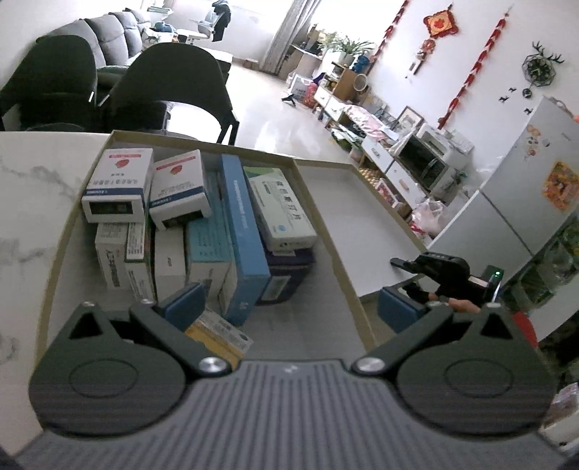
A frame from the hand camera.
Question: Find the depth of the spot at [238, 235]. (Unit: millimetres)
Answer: Approximately 214 millimetres.

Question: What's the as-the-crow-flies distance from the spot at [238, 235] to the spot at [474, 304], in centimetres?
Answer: I'd say 28.6 centimetres.

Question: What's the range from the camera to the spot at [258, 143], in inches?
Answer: About 83.9 inches.

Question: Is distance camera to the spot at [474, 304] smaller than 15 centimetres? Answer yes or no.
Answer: No.

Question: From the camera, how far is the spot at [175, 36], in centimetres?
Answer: It's about 219.3 centimetres away.

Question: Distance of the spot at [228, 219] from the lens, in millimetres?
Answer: Its depth is about 237 millimetres.

